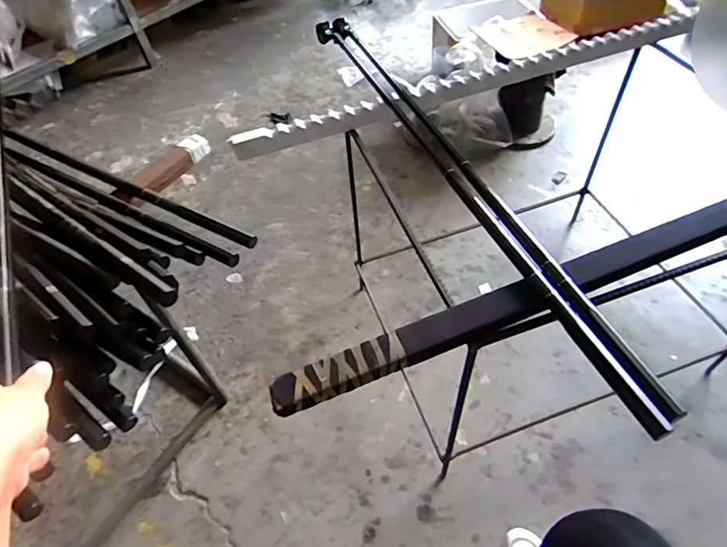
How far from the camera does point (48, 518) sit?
94.5cm

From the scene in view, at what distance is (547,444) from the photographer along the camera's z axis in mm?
894

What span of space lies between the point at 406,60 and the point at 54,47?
128.8 cm

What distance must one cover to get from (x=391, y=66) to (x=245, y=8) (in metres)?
0.821

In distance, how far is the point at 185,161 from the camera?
755 millimetres

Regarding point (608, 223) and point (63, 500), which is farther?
point (608, 223)

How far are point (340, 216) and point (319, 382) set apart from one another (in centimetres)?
87.3

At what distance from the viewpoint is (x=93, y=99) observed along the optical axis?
1.828 meters

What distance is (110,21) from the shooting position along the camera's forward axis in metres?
1.754

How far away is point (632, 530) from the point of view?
1.426ft

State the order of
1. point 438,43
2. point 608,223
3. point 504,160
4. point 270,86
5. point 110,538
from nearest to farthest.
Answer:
point 110,538 → point 608,223 → point 504,160 → point 438,43 → point 270,86

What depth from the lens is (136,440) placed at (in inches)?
39.44

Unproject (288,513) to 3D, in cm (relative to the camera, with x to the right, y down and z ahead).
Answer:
(-13.7, 43.9, 88.9)

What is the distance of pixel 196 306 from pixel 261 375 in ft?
0.917

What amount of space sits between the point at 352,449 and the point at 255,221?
2.393 feet

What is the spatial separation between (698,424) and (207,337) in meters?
1.030

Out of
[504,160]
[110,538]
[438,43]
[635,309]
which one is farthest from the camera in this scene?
[438,43]

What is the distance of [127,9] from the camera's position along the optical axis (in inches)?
68.62

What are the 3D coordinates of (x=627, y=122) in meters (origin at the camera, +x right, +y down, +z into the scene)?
(0.589, -0.337, 1.052)

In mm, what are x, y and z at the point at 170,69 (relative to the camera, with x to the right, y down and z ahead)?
(-749, -791, 1869)

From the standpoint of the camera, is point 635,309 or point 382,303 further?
point 382,303

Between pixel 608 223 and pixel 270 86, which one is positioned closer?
pixel 608 223

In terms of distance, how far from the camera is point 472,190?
0.603 metres
